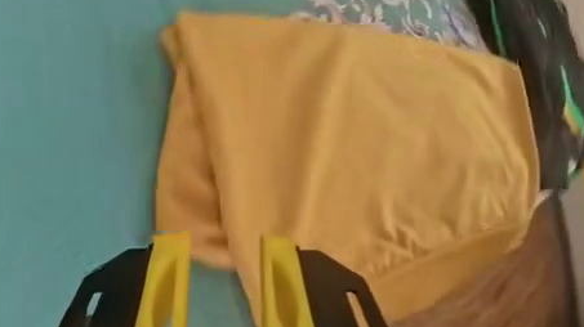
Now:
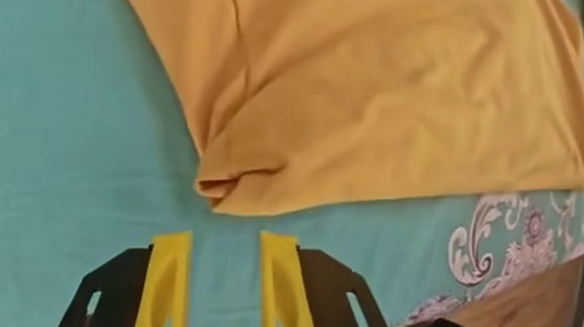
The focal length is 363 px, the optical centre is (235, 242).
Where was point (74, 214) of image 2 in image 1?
hidden
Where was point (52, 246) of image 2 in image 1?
out of view
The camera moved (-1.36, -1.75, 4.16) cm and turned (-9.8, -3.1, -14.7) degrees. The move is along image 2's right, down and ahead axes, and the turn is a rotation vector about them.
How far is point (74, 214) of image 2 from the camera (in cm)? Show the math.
In image 1: hidden, so can't triangulate
Depth by eye ~ 19.0 cm
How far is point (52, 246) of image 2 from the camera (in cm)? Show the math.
In image 1: out of view, so can't triangulate
Depth by eye ~ 18.8 cm
